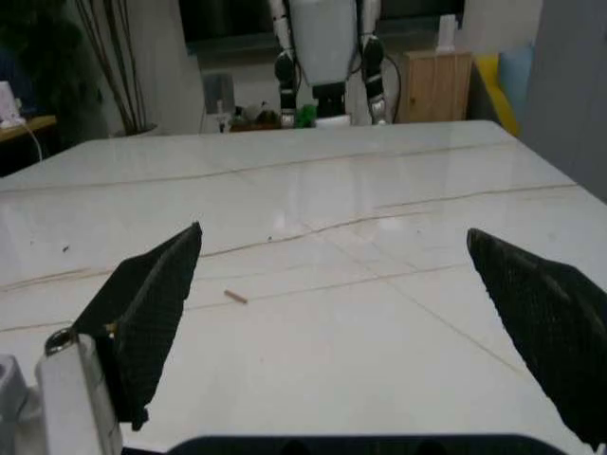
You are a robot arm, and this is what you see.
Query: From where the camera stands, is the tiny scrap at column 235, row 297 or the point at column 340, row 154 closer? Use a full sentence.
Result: Out of the tiny scrap at column 235, row 297 and the point at column 340, row 154, closest to the camera is the tiny scrap at column 235, row 297.
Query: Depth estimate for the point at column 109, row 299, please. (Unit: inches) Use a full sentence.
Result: The point at column 109, row 299 appears at a camera distance of 3.2 in.
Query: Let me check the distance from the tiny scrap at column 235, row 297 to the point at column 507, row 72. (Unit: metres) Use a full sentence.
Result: A string stretched from the tiny scrap at column 235, row 297 to the point at column 507, row 72 would measure 2.327 m.
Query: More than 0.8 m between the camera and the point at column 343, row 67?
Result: Yes
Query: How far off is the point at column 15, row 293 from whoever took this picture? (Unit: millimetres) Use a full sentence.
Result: The camera is separated from the point at column 15, row 293 by 435 mm.
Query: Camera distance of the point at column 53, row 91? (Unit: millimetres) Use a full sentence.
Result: In this image, the depth of the point at column 53, row 91 is roughly 2488 mm.
